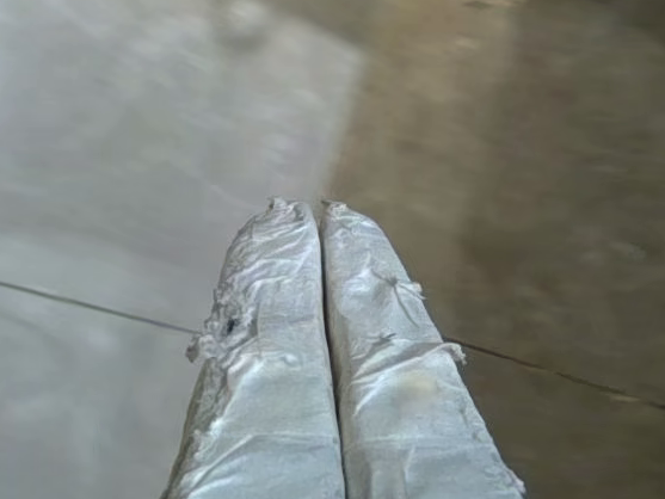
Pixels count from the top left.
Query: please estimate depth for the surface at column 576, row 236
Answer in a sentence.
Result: The distance from the camera to the surface at column 576, row 236 is 22.2 inches.
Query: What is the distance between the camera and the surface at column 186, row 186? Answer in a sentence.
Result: Seen from the camera, the surface at column 186, row 186 lies at a depth of 29.8 inches.
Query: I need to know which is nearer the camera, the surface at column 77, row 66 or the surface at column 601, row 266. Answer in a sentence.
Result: Between the surface at column 77, row 66 and the surface at column 601, row 266, the one that comes first in depth is the surface at column 601, row 266.
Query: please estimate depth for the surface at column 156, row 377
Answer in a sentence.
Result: The camera sees the surface at column 156, row 377 at a depth of 30.2 inches.
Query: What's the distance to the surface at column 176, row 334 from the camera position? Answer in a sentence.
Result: In this image, the depth of the surface at column 176, row 334 is roughly 30.5 inches.
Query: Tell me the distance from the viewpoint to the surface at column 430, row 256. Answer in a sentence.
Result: In camera coordinates, the surface at column 430, row 256 has a depth of 26.8 inches.
